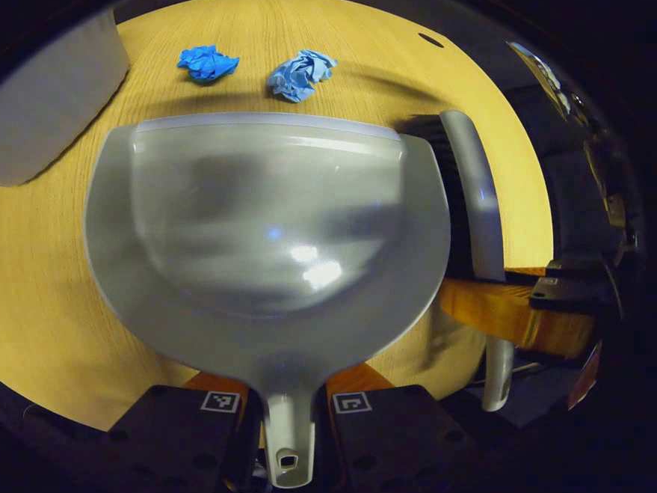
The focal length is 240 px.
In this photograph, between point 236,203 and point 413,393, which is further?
point 236,203

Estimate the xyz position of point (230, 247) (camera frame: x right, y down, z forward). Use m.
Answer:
(-0.054, 0.000, 0.124)

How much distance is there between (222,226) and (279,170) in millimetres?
49

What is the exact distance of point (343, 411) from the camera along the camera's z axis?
0.06m

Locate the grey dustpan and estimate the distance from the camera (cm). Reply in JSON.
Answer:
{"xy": [264, 223], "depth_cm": 12.9}

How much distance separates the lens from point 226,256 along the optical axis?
0.12m

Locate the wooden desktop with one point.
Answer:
[25, 283]

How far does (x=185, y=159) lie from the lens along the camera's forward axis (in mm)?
111

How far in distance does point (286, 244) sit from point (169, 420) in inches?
4.49

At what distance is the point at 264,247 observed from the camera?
5.10 inches

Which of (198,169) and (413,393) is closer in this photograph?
(413,393)

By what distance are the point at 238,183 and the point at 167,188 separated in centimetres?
4.4

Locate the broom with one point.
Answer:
(477, 200)

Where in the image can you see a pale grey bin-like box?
(40, 103)

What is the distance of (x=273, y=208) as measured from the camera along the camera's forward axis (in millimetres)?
130

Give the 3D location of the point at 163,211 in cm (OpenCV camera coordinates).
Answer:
(-9.4, -2.5, 11.2)

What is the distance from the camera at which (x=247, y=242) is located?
0.13 m

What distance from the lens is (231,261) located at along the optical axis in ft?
0.41

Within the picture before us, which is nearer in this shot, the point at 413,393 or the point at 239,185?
the point at 413,393

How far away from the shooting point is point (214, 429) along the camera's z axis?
4.4cm

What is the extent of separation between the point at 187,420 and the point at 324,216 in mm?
130
